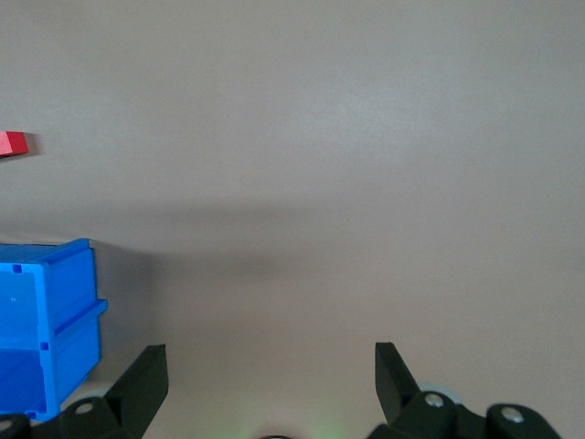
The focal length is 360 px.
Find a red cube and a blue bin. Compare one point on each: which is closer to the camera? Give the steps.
Red cube: at (13, 142), depth: about 57.4 cm
Blue bin: at (51, 306), depth: about 51.4 cm
Comparison: 51.4 < 57.4
Answer: blue bin
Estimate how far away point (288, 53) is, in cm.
55.9
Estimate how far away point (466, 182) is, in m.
0.58
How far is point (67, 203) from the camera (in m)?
0.62
